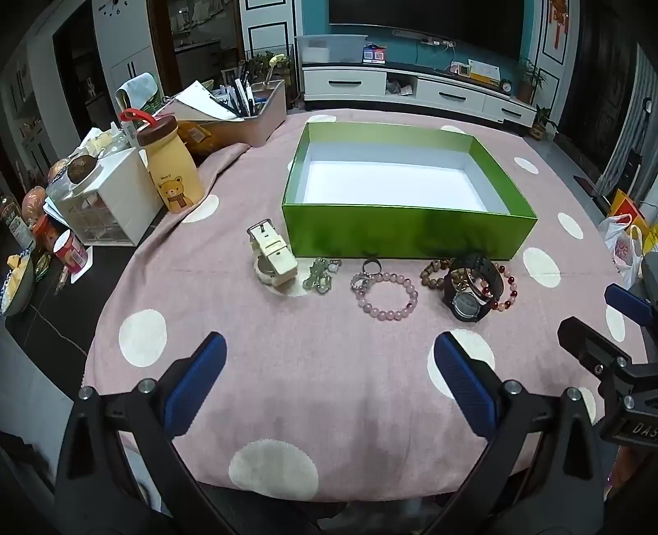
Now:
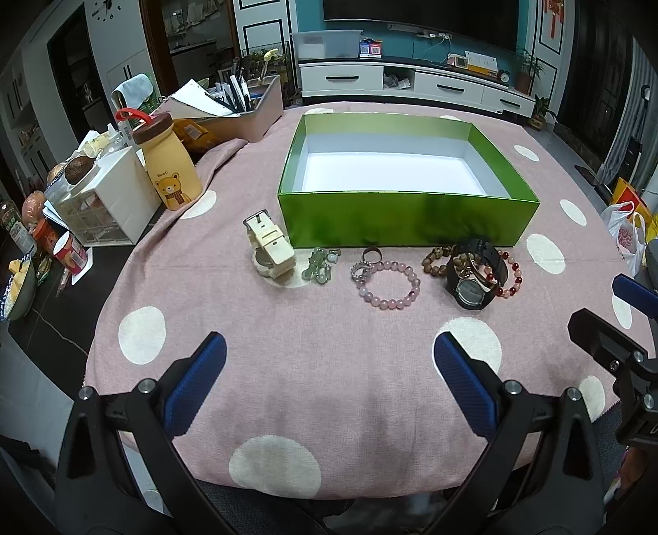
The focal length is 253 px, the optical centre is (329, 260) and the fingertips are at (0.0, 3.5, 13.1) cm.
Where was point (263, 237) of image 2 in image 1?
[267, 247]
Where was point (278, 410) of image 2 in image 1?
[277, 415]
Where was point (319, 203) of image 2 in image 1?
[322, 214]
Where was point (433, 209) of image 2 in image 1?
[432, 223]
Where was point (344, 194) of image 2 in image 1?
[347, 207]
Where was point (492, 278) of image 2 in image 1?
[488, 292]
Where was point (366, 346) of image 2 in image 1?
[364, 356]
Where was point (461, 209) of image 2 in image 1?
[460, 224]
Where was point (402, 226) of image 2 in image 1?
[402, 239]
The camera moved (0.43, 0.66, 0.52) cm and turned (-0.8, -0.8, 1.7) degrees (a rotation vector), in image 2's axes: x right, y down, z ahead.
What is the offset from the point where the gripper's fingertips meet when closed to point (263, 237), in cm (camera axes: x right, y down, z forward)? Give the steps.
Match in image 1: (267, 247)
Lens distortion: small
Corrected for the turn = (267, 247) rotated by (0.8, 0.8, -1.7) degrees = (270, 245)
Shift in y = 245 - 237 = 8 px, too small to triangulate
Depth ≈ 21.1 cm
Right of the camera = (x - centre x) · depth / focal length = (263 - 329) · 21.1 / 253 = -5.5 cm
Down from the camera = (y - centre y) · depth / focal length = (237 - 260) · 21.1 / 253 = -1.9 cm
Offset = (right, down, depth) - fingertips = (-5.5, -1.9, 21.1) - (0.0, 3.5, 13.1) = (-5.5, -5.4, 8.0) cm
Is that point where the fingertips would close? no
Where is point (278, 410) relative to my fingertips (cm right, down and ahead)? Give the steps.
Match in image 1: (277, 415)
Lens distortion: too large to triangulate
Depth ≈ 17.4 cm
Right of the camera ≈ -4.0 cm
Down from the camera ≈ 11.9 cm
Offset = (right, down, depth) - fingertips = (-4.0, 11.9, 17.4) - (0.0, 3.5, 13.1) = (-4.0, 8.4, 4.3) cm
Is that point where the fingertips would close? no
